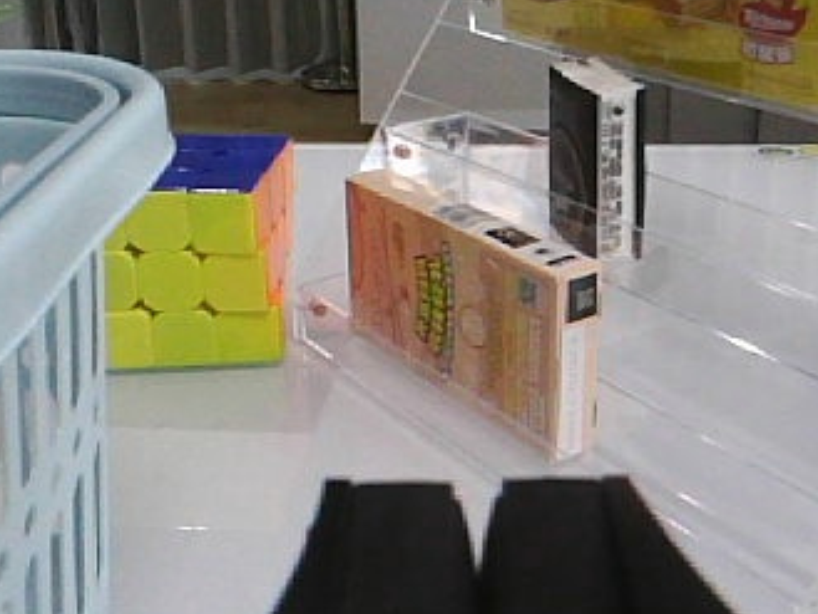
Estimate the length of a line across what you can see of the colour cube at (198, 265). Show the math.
Real size ~ 11.5 cm
Edge pixels: (198, 135), (198, 364)
Size in the image = 364 - 135 = 229 px
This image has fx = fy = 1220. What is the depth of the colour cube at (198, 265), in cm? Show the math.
Depth = focal length * real size / size in the image = 1220 * 11.5 / 229 = 61.3 cm
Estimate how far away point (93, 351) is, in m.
0.353
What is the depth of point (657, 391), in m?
0.561
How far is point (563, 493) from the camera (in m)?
0.109
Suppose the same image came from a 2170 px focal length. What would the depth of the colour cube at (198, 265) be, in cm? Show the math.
Depth = focal length * real size / size in the image = 2170 * 11.5 / 229 = 109.0 cm
